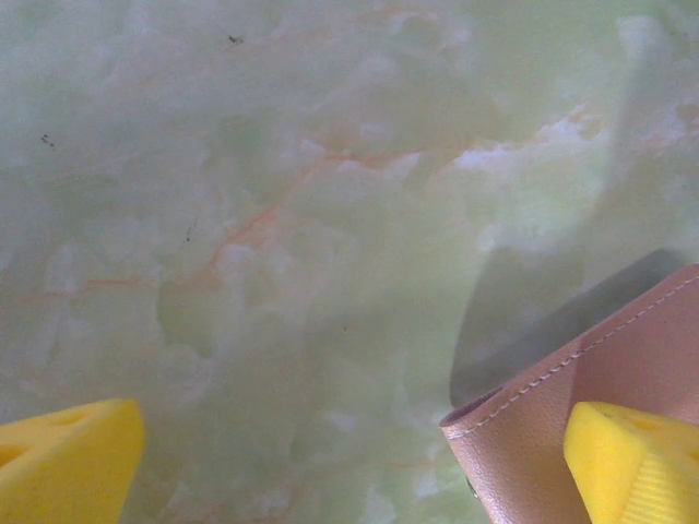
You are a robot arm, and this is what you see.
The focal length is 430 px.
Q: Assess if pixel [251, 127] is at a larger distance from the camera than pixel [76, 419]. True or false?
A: true
